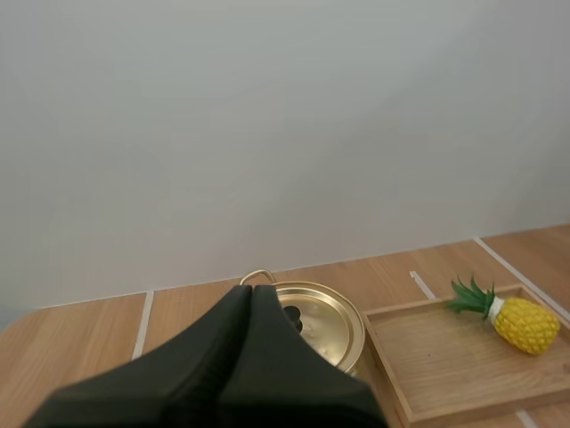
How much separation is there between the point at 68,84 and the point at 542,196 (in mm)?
796

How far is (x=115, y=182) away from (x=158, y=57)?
183mm

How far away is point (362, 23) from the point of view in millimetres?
445

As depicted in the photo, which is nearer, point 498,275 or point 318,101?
point 318,101

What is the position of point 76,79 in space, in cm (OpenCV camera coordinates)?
(-26.1, -16.2, 41.5)

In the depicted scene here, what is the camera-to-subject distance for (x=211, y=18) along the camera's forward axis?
41.0cm

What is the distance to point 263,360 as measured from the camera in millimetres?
66

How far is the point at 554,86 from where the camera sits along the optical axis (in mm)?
542

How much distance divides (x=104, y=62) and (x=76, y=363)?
0.40m

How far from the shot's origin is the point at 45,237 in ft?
1.67

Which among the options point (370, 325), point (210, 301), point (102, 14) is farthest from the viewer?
point (210, 301)

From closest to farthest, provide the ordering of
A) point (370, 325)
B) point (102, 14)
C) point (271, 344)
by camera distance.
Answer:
point (271, 344) → point (102, 14) → point (370, 325)

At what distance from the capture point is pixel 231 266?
59.5 centimetres

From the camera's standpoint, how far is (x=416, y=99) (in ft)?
1.67

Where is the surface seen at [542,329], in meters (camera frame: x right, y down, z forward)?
(0.297, 0.137, 0.405)

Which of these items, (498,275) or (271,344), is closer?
(271,344)

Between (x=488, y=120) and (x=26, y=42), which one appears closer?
(x=26, y=42)

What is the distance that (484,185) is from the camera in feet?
2.01

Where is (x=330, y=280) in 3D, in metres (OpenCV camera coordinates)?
(0.068, 0.115, 0.593)

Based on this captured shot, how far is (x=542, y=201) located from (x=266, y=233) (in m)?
0.53

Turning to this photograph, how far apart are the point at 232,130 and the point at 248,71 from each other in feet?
0.26

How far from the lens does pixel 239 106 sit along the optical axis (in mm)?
467

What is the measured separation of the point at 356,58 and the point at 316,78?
60 mm
